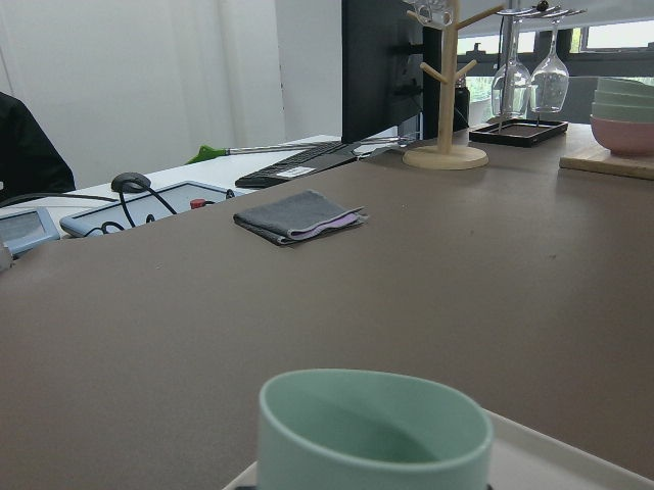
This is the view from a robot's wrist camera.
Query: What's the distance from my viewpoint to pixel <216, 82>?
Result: 250.0 cm
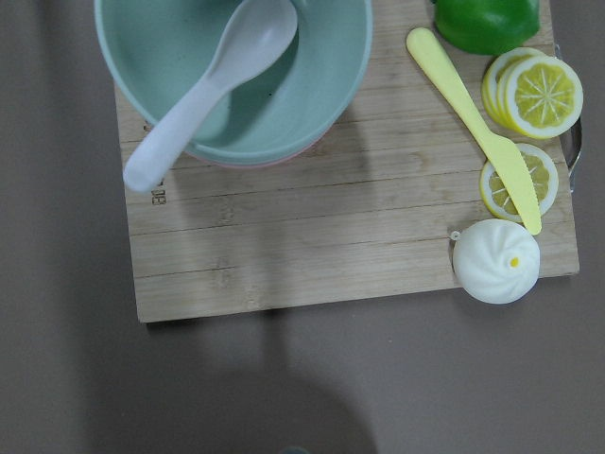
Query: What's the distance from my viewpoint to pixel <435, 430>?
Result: 33.1 cm
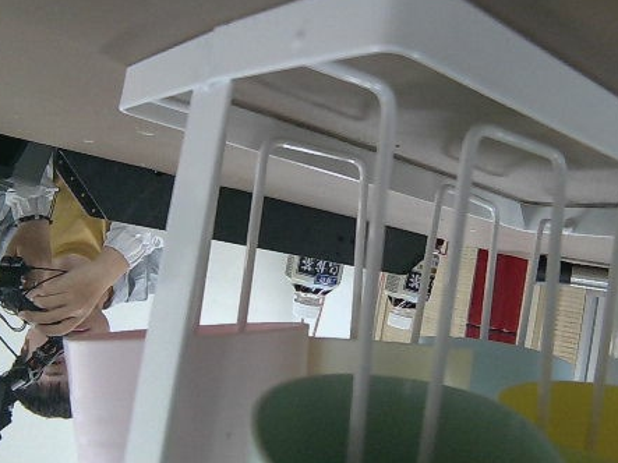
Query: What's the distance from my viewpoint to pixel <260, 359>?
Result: 18.3 cm
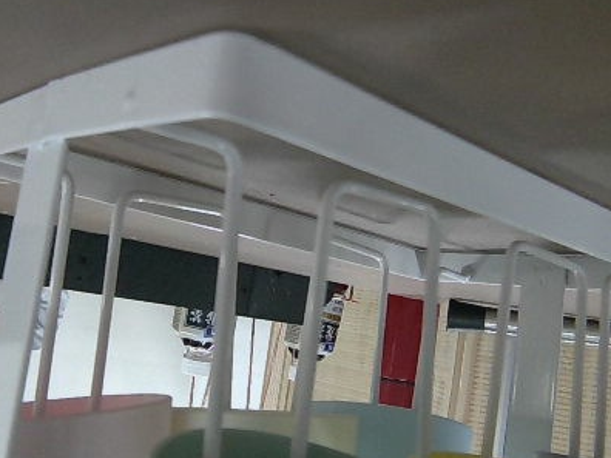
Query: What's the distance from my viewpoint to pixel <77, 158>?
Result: 23.1 cm
